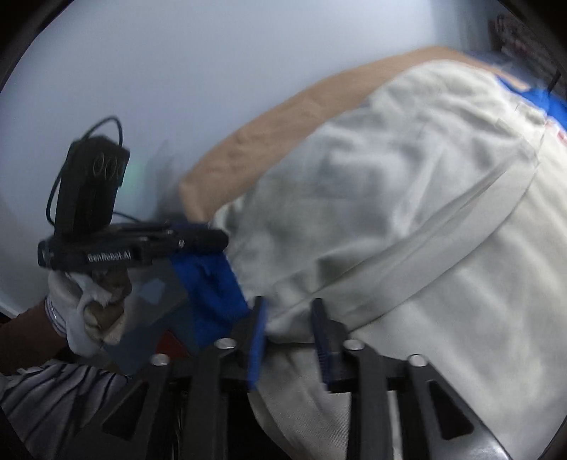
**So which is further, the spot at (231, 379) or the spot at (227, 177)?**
The spot at (227, 177)

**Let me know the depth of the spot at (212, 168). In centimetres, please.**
~27.1 cm

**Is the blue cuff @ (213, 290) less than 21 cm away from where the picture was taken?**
Yes

